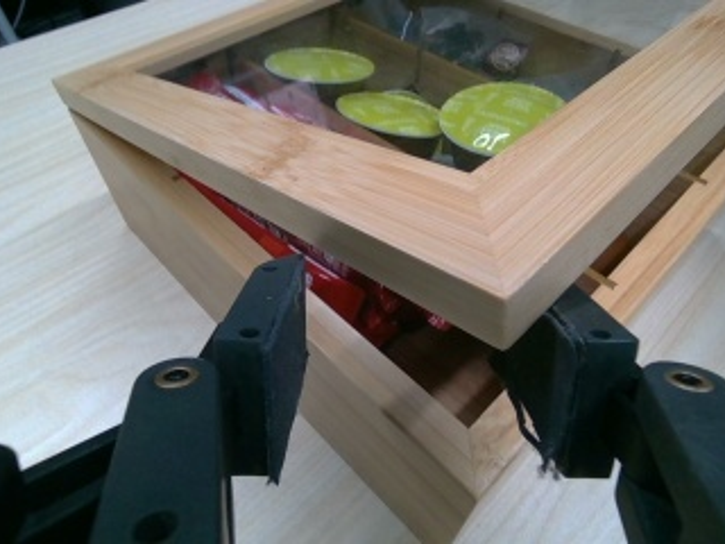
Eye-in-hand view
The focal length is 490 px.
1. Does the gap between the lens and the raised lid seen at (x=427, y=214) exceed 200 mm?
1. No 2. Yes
1
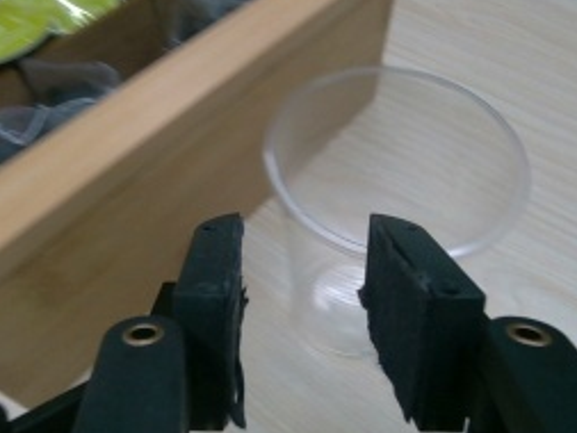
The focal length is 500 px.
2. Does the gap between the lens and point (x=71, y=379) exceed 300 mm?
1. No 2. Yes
1
